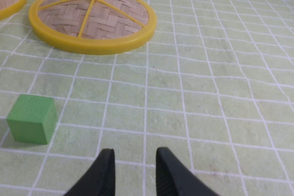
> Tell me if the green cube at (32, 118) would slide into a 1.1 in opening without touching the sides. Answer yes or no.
no
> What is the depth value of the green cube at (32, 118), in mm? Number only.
230
